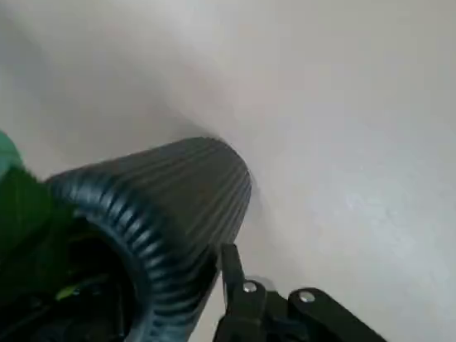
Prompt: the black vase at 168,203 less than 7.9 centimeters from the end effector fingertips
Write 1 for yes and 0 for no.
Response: 1

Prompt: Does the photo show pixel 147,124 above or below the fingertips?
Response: above

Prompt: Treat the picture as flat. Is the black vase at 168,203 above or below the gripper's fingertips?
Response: above

